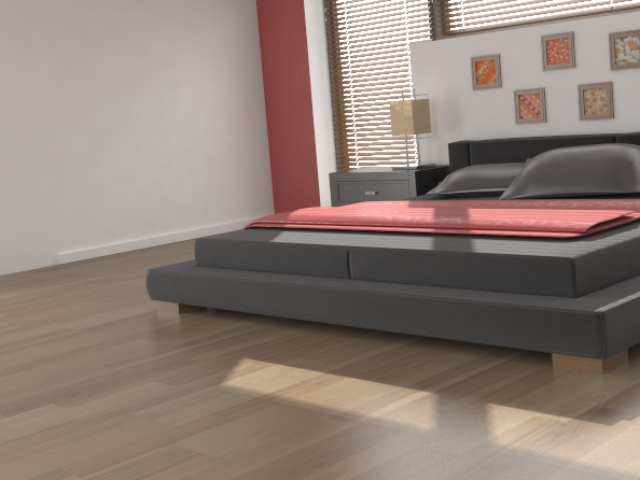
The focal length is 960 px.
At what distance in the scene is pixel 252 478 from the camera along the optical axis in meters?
2.19

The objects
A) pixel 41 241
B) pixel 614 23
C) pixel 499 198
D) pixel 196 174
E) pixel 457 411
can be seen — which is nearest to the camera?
pixel 457 411

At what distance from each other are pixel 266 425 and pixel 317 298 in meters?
1.00

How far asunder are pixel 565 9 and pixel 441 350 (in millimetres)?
3151

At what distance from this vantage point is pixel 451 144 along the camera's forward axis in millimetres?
5750

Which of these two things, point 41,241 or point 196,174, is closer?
point 41,241

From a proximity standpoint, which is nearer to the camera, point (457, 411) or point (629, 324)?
point (457, 411)

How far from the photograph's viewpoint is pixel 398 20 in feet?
21.5

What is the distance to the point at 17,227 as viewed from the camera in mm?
5797

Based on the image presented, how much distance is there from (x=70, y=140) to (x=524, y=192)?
9.68 feet

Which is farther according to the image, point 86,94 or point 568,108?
point 86,94

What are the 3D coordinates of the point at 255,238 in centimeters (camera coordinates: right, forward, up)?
(-27, 403, 1)

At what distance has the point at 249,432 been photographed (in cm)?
251

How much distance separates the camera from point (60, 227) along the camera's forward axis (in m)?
6.01

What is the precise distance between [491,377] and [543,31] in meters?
3.13

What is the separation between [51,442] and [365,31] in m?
4.79

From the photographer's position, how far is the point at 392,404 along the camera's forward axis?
8.70ft

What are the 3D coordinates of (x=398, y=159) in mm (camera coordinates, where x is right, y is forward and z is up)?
(541, 6635, 558)

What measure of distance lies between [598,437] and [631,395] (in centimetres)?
34

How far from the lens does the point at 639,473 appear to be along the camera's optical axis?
2.06 meters

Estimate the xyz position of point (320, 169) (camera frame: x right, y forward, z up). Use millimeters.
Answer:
(3, 6977, 517)

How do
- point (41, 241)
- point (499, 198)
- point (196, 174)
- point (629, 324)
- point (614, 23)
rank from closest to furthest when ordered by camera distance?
1. point (629, 324)
2. point (499, 198)
3. point (614, 23)
4. point (41, 241)
5. point (196, 174)

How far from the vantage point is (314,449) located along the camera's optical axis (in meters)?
2.34
